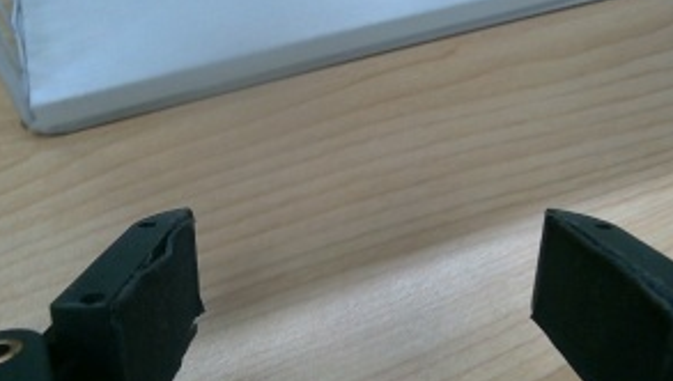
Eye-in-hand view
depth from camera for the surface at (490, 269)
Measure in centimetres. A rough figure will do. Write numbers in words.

fourteen centimetres

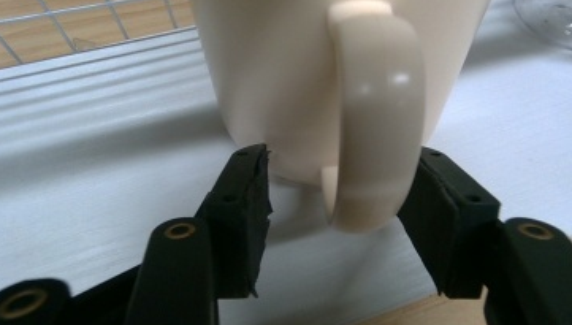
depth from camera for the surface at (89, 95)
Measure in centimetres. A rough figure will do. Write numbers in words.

fifteen centimetres

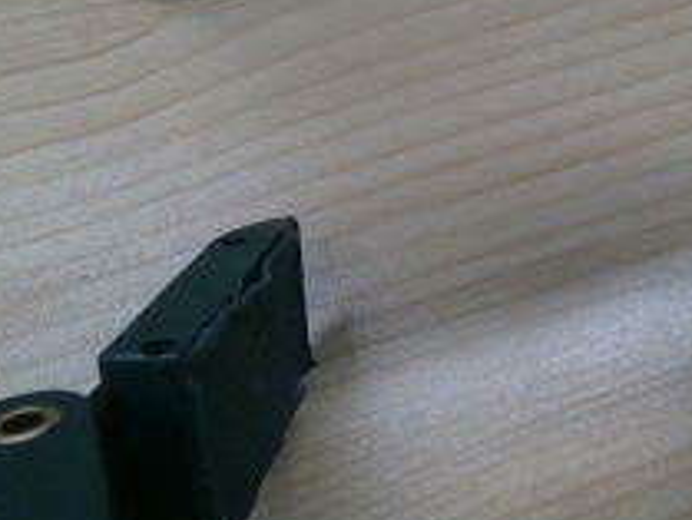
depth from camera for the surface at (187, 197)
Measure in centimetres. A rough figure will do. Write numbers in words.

thirteen centimetres

